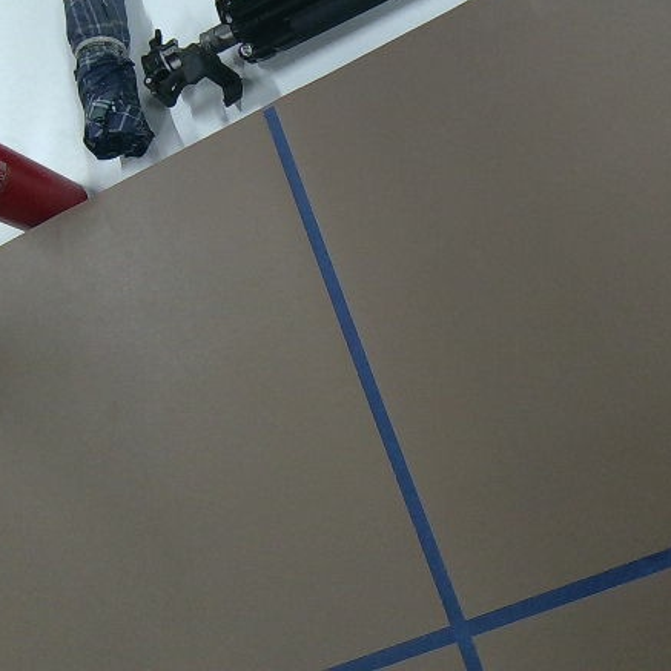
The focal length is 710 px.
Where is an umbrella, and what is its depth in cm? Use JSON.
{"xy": [115, 129], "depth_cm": 66.2}
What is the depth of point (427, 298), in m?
0.495
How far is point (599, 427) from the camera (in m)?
0.449
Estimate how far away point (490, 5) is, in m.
0.523
